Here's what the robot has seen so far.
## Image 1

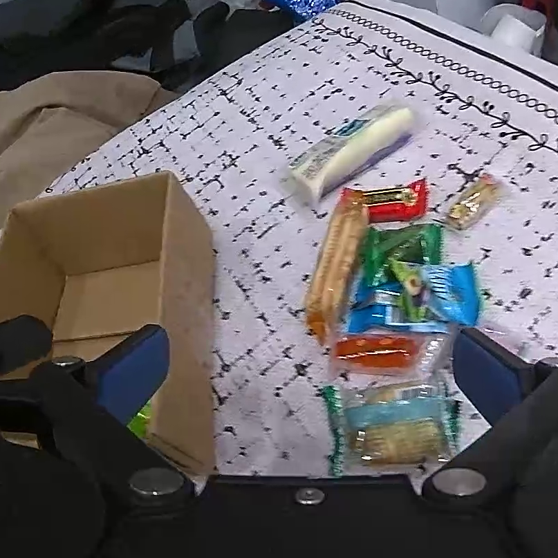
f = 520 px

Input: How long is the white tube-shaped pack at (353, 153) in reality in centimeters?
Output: 12.4 cm.
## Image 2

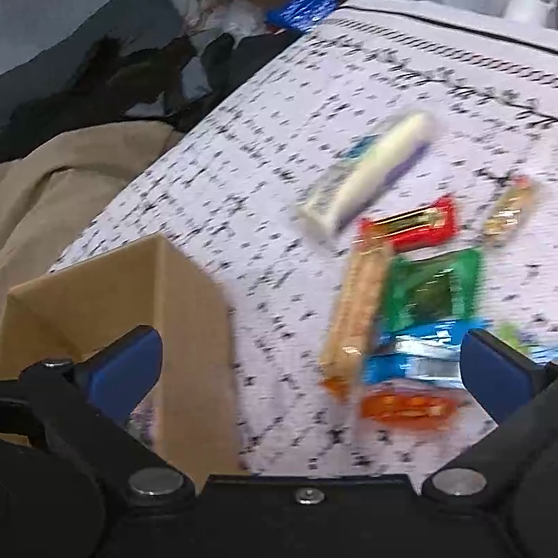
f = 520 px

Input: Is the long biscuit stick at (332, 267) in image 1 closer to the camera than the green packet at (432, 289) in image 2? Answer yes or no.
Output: No.
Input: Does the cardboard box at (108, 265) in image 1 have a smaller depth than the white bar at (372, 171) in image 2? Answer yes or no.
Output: No.
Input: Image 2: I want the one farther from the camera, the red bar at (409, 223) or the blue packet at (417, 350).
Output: The red bar.
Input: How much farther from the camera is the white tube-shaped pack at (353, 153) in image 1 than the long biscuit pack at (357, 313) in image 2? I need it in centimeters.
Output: 14.0 cm.
